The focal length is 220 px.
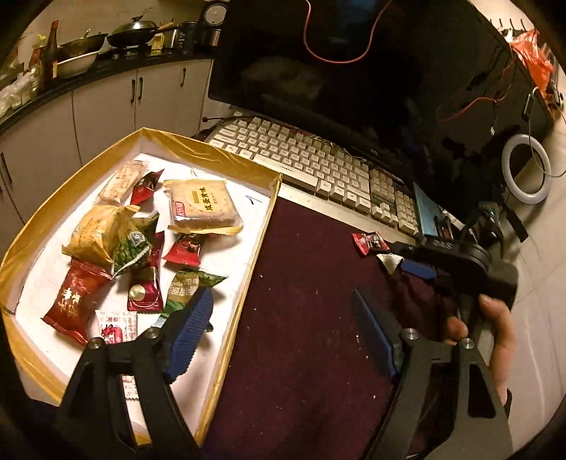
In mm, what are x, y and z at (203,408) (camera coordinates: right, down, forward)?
(-57, 130, 115)

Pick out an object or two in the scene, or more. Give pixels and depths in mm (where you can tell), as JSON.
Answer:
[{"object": "red candy", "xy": [370, 242], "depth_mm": 289}, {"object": "square biscuit pack", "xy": [203, 207], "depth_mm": 207}, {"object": "gold-rimmed box", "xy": [267, 212]}, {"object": "white keyboard", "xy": [307, 161], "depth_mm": 341}, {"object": "dark monitor", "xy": [353, 63], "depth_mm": 267}, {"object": "yellow pastry pack", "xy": [95, 233], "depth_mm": 136}]

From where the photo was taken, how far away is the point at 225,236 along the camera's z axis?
0.228m

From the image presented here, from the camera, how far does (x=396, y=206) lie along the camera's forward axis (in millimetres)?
371

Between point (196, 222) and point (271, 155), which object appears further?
point (271, 155)

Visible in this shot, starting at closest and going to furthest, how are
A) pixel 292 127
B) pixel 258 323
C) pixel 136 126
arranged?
pixel 258 323 → pixel 292 127 → pixel 136 126

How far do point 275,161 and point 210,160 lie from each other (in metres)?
0.097

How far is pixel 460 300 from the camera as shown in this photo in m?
0.155

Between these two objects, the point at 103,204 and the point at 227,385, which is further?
the point at 103,204

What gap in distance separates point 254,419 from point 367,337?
0.120m

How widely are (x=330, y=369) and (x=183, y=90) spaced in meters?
1.544

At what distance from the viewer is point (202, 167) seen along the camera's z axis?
0.925ft

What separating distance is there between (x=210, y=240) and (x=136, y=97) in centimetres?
107.6

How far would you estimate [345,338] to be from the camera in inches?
7.71

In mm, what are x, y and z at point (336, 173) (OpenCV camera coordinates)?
(93, -101, 349)

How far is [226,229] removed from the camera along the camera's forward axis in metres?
0.208

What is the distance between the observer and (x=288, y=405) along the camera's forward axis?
0.138 metres

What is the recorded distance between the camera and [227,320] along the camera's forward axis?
0.560 ft
